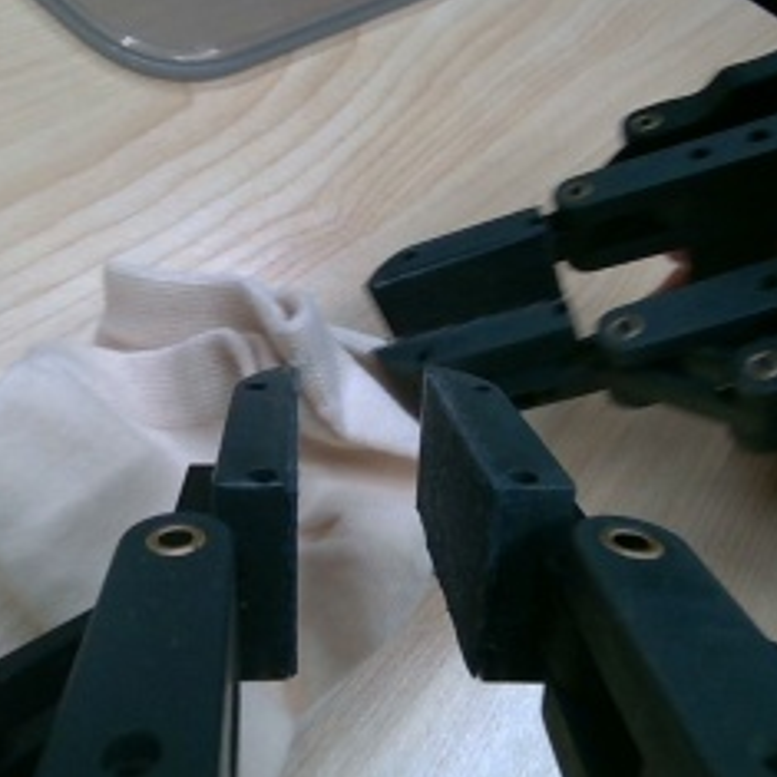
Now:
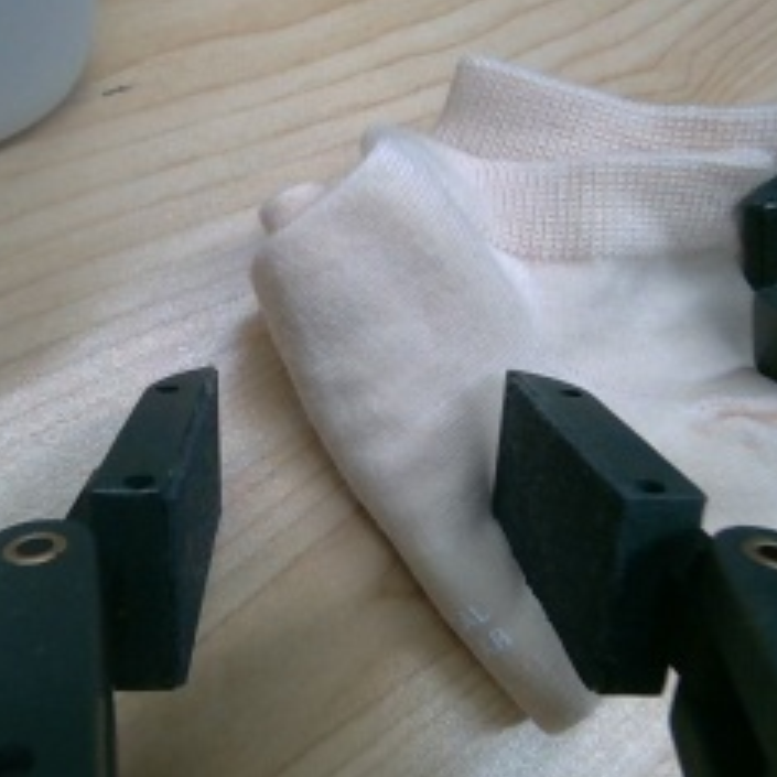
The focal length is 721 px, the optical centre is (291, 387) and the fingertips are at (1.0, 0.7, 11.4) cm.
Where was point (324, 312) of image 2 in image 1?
out of view
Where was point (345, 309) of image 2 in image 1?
[11, 497]
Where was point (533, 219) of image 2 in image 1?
[173, 395]
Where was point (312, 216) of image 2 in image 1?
out of view
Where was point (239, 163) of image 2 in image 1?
out of view
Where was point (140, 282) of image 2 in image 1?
out of view
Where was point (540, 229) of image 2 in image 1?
[179, 402]
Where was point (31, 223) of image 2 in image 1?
out of view
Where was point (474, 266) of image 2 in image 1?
[118, 441]
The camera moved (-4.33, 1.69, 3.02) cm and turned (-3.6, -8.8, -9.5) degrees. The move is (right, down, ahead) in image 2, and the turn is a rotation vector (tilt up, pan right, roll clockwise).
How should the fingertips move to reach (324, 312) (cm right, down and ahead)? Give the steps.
Match in image 1: out of view, so can't triangulate
Depth ≈ 10.5 cm
Right of the camera = (x - centre x) × depth / focal length = (324 - 291) × 10.5 / 721 = 0.5 cm
Down from the camera = (y - centre y) × depth / focal length = (312 - 387) × 10.5 / 721 = -1.1 cm
Offset = (right, down, depth) - fingertips = (0.5, -1.1, 10.5) - (1.0, 0.7, 11.4) = (-0.5, -1.8, -0.9) cm
Would the fingertips close on that exact spot? no
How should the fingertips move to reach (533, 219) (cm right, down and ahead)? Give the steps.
Match in image 1: (173, 395)
Lens distortion: small
With the camera's turn undone = (173, 395) rotated by (3.6, 8.8, 9.5) degrees = (288, 340)
Disparity in x = 288 - 533 = -245 px
Pixels from centre = 288 - 291 = -3 px
Depth = (focal length × move right - pixels from centre × move ahead) / disparity = (721 × (-4.33) - (-3) × 3.02) / (-245) = (-3121.93 - (-9.06)) / (-245) = -3112.87 / (-245) = 12.7 cm
Right of the camera = (x - centre x) × depth / focal length = (533 - 291) × 12.7 / 721 = 4.3 cm
Down from the camera = (y - centre y) × depth / focal length = (219 - 387) × 12.7 / 721 = -3.0 cm
Offset = (right, down, depth) - fingertips = (4.3, -3.0, 12.7) - (1.0, 0.7, 11.4) = (3.3, -3.7, 1.3) cm
Would the fingertips close on that exact spot? no
